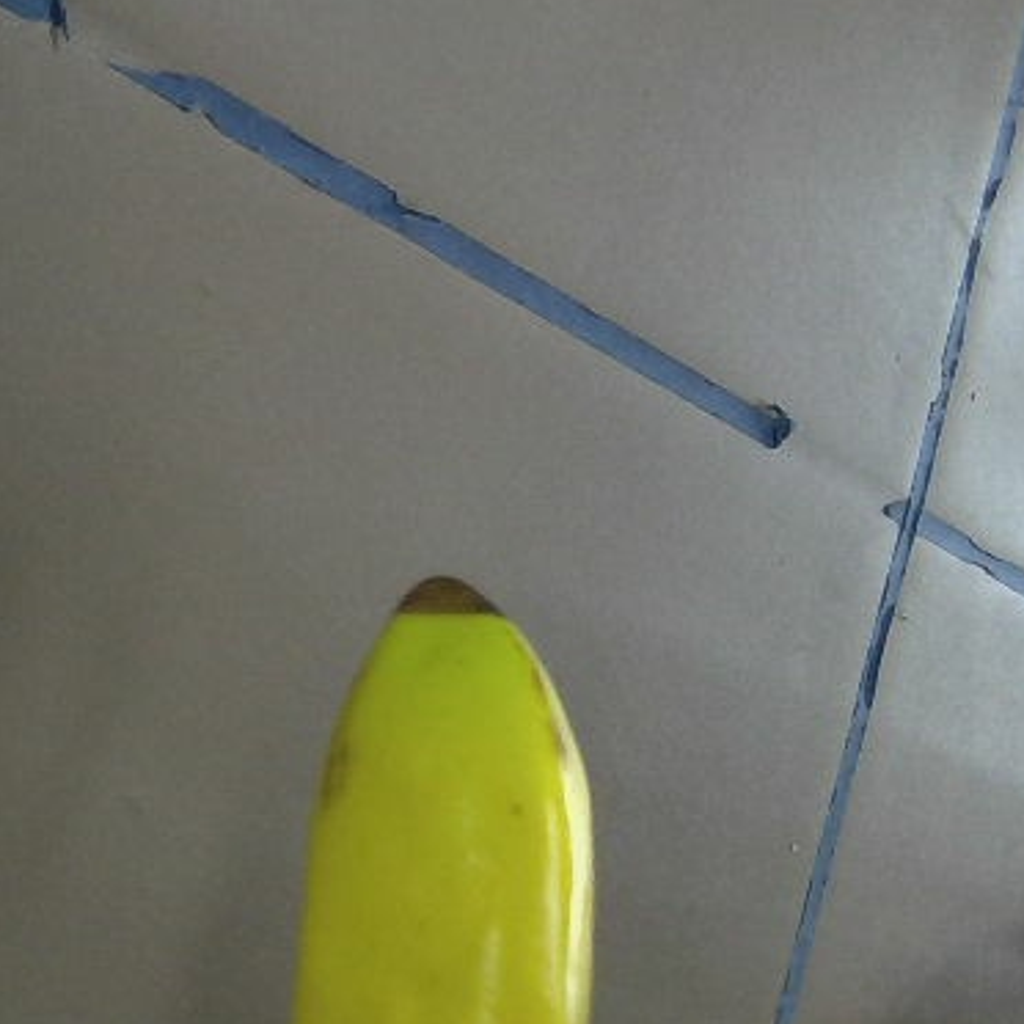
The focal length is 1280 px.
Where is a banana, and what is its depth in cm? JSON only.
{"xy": [450, 876], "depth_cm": 14.3}
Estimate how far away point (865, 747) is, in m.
0.485
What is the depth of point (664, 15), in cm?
39.7
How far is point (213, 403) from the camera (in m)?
0.315
